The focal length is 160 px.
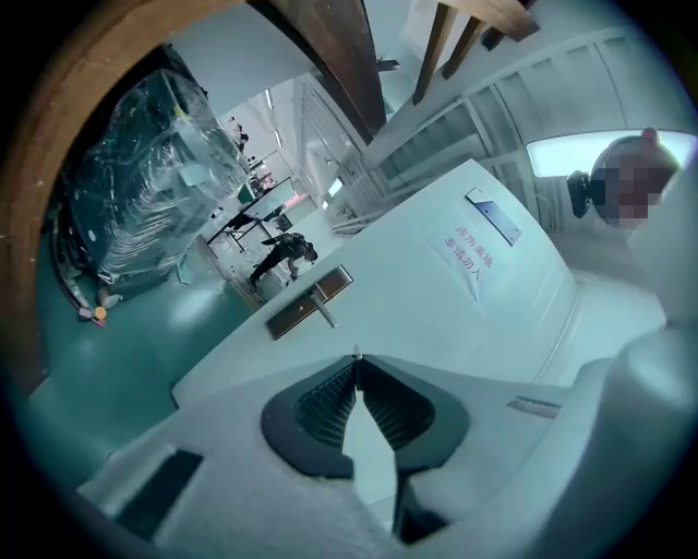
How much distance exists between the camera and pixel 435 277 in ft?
1.641

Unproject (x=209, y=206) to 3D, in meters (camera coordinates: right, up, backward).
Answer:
(-0.766, 0.381, -0.689)

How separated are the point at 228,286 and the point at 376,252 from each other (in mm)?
2026

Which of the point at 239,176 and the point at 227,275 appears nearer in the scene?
the point at 239,176

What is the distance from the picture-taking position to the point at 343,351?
1.567 feet

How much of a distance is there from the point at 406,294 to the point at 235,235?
390.2cm

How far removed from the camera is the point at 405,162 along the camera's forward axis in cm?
168.8

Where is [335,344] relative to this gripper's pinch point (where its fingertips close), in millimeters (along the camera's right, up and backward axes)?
(-58, -155, -375)

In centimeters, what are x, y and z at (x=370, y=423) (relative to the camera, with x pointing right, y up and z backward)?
(5.8, -45.4, -41.1)

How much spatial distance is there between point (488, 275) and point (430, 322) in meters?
0.276

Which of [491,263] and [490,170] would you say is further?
[490,170]

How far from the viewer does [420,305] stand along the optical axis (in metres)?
0.486

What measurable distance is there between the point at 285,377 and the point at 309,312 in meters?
0.235

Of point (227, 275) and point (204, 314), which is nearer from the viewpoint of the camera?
point (204, 314)

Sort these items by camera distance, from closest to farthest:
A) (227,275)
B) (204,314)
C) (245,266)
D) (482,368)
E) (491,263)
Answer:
(482,368)
(491,263)
(204,314)
(227,275)
(245,266)

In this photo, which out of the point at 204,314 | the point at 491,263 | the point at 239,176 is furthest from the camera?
the point at 204,314

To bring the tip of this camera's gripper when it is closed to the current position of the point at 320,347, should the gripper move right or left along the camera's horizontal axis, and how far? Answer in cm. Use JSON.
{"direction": "left", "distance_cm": 10.6}

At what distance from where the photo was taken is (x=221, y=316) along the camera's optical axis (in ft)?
4.408

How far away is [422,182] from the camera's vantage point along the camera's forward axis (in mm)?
1429

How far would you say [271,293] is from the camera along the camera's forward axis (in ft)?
9.084

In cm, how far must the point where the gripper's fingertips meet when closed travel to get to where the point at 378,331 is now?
39.5

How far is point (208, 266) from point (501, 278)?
2458 mm

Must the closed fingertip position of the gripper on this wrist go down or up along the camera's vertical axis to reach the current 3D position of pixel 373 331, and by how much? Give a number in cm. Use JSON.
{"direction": "down", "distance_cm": 11.2}

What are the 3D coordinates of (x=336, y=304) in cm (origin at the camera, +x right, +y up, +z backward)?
(-4.7, -8.6, -51.4)

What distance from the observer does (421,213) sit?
1.837 ft

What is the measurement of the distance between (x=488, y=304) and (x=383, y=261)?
390 millimetres

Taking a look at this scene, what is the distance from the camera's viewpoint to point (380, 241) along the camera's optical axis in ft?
1.803
